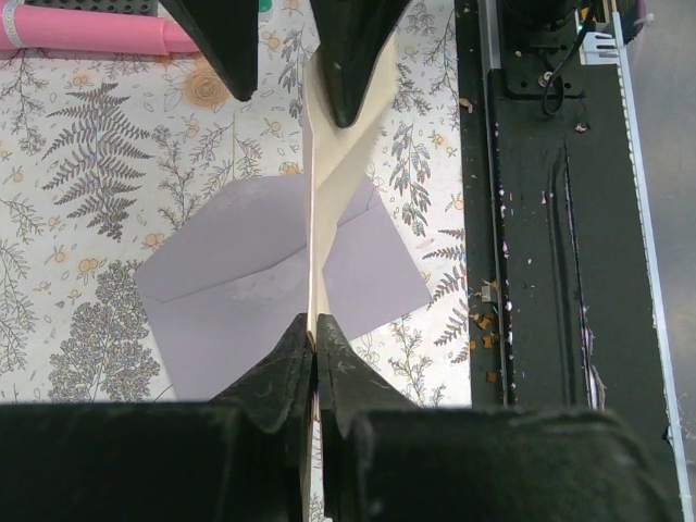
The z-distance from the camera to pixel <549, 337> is 38.7 centimeters.
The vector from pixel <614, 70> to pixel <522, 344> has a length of 27.6 centimeters.
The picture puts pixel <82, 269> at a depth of 38.4 centimeters.
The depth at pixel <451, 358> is 38.1 centimeters.
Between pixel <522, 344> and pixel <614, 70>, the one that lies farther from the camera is pixel <614, 70>.
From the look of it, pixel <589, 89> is 44.1 centimeters from the camera.
